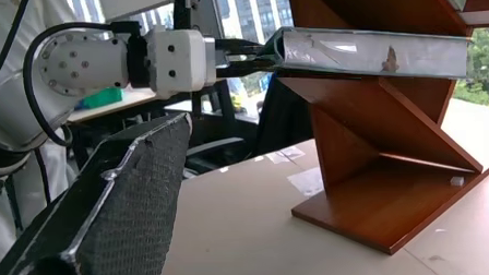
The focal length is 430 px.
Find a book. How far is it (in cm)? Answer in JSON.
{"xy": [374, 51], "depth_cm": 35.8}
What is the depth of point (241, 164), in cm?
71.3
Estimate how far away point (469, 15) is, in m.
0.39
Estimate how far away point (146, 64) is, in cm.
34.6
